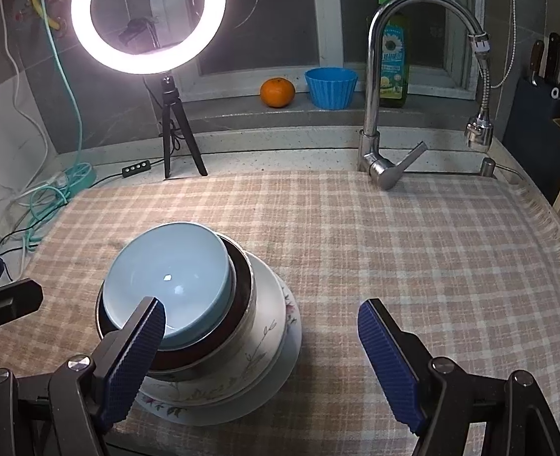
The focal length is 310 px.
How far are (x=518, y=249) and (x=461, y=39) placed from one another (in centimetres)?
57.2

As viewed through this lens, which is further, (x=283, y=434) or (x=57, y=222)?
(x=57, y=222)

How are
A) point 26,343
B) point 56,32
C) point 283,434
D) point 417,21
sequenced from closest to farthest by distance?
point 283,434, point 26,343, point 56,32, point 417,21

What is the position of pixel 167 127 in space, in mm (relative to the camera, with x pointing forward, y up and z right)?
(548, 197, -219)

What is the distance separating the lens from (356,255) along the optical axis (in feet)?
1.264

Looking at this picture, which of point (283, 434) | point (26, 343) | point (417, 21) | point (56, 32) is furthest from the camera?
point (417, 21)

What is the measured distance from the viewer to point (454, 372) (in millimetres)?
71

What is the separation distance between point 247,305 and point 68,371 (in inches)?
6.41

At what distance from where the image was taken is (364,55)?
621mm

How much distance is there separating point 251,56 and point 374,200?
0.461 metres

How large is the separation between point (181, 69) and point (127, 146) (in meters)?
0.236

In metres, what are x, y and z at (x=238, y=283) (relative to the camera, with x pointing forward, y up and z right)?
(0.232, -0.043, -0.032)

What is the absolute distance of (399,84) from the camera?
55.2cm

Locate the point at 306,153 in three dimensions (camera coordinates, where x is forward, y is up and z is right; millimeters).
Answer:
(637, 157, 57)

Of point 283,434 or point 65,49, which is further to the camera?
point 65,49

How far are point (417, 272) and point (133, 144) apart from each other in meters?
0.665

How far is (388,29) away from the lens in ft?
1.559

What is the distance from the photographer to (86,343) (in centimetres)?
30.7

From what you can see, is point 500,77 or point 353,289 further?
point 500,77

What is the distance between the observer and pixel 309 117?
612 mm

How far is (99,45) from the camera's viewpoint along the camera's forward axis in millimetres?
381

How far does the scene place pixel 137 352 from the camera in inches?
3.41

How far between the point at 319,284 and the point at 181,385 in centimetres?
19.6
